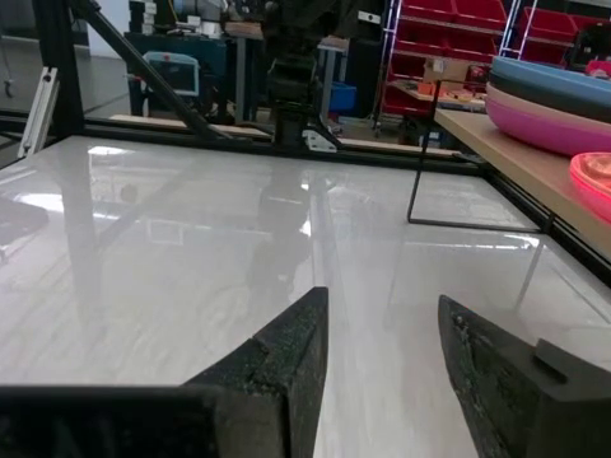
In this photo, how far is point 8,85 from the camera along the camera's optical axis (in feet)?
12.065

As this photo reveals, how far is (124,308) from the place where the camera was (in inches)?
12.95

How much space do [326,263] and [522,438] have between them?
0.353 m

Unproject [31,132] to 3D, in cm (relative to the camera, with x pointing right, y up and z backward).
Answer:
(-38.1, 13.4, -60.3)

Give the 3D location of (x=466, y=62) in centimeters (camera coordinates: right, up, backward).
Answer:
(117.8, 121.1, -290.9)

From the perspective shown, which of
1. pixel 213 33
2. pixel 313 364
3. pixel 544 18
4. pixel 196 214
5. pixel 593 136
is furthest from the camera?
pixel 544 18

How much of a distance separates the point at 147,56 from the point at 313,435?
2.591 metres

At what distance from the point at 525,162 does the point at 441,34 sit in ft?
12.107

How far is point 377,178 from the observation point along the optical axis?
65.9cm

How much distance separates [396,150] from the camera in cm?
75.3

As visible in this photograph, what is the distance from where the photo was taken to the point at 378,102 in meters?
3.653

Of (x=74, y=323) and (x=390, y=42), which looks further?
(x=390, y=42)

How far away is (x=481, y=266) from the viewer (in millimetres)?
437

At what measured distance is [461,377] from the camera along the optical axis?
86mm

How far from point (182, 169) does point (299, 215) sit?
204mm

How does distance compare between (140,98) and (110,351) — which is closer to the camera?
(110,351)

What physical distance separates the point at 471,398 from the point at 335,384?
209mm

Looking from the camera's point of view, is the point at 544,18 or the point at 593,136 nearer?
the point at 593,136

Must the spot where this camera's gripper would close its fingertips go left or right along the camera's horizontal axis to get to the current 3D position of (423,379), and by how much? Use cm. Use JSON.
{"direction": "right", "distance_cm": 6.5}

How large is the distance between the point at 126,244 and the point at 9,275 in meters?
0.093

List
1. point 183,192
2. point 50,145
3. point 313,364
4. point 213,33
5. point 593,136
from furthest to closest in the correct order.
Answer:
point 213,33 → point 50,145 → point 183,192 → point 593,136 → point 313,364

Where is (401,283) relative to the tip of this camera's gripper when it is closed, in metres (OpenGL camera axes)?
(0.075, -0.034, -0.287)

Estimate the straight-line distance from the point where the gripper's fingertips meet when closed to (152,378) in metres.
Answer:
0.215

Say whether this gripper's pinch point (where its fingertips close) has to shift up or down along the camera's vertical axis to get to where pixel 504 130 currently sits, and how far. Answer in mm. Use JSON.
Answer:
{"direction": "up", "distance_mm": 105}

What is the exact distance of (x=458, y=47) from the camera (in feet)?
11.395

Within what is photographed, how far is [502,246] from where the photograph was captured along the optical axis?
48.7 cm

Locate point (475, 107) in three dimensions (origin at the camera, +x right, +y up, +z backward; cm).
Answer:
(111.5, 79.5, -260.9)
